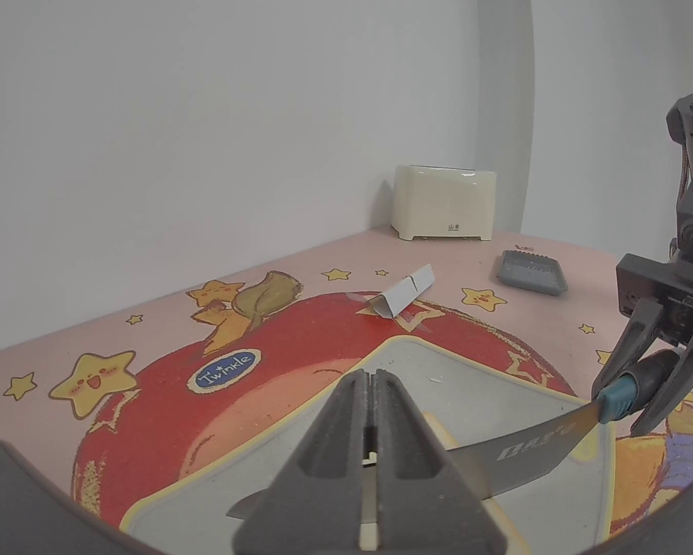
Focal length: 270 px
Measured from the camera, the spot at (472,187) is 50 cm away.
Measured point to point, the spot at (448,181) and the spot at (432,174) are 4 cm apart.
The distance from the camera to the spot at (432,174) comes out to 49 cm.
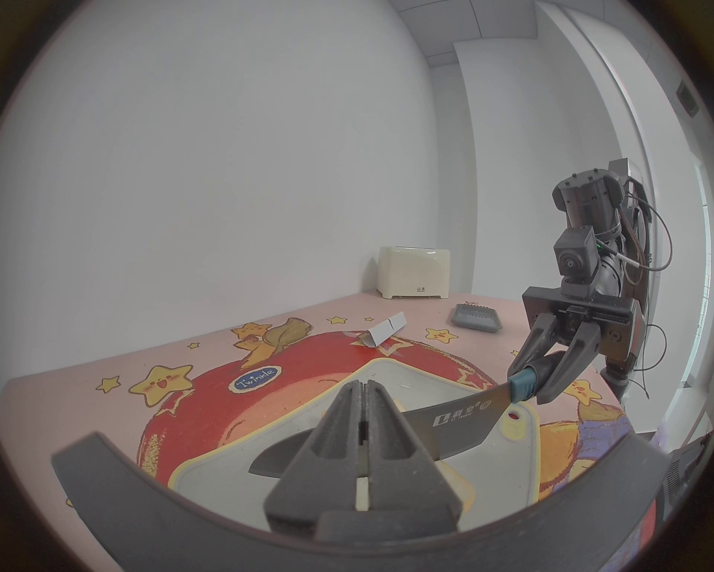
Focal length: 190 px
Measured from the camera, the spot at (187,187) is 23 cm away.
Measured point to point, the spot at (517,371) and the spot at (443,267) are 50 cm apart.
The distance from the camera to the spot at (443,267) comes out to 57 cm.
